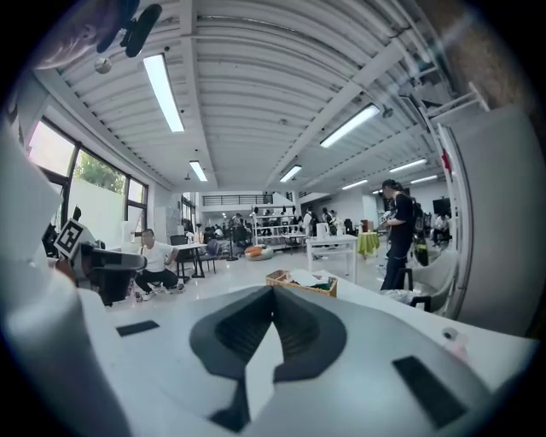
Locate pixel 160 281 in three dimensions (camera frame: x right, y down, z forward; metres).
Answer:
(-1.994, 1.074, 1.711)

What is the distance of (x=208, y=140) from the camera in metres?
2.304

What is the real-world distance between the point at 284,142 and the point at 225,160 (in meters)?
1.687

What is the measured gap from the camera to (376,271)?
2.028 metres

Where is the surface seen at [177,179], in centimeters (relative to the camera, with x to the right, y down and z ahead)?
(-349.5, -145.9, 389.7)

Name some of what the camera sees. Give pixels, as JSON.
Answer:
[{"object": "standing person", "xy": [397, 230]}]

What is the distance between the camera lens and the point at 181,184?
436.1 cm

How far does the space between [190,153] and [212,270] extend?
3048 mm

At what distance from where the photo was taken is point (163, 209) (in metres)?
3.218

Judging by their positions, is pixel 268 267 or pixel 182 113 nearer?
pixel 182 113

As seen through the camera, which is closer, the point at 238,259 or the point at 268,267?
the point at 268,267

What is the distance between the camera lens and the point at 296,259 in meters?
3.817

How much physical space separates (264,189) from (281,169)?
137.8 cm

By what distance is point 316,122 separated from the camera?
6.321ft

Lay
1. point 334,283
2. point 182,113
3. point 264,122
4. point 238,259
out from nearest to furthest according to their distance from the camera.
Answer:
point 334,283
point 182,113
point 264,122
point 238,259

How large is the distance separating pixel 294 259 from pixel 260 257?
1047 millimetres

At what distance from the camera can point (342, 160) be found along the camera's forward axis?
3559 millimetres

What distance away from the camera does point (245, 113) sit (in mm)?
1756
